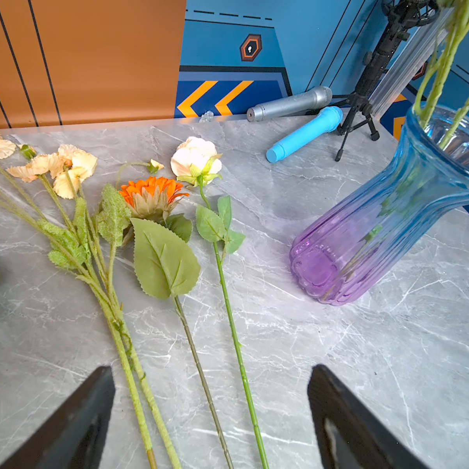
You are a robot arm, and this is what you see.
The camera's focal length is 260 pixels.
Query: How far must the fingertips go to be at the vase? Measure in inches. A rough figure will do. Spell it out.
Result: ten inches
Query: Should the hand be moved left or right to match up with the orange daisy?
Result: left
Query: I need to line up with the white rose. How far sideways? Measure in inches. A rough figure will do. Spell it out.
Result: left: one inch
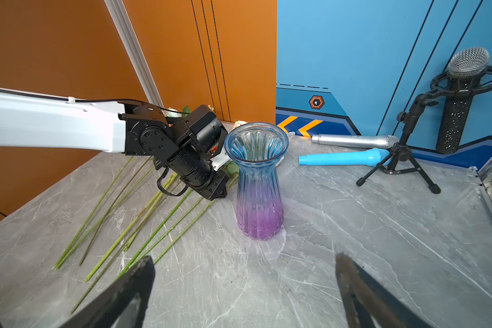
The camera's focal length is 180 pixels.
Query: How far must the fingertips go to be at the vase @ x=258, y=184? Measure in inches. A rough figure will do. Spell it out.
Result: nine inches
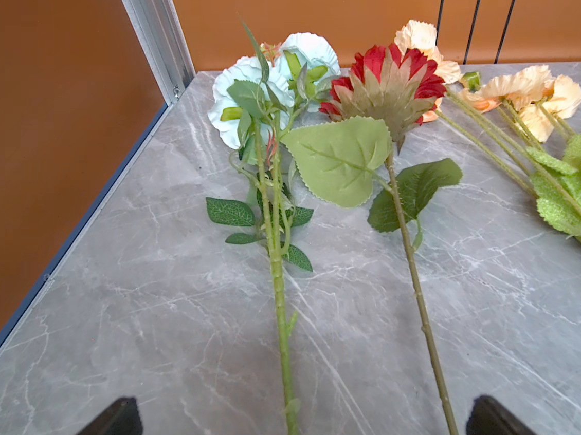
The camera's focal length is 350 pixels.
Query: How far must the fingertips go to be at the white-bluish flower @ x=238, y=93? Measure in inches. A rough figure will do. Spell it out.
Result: ten inches
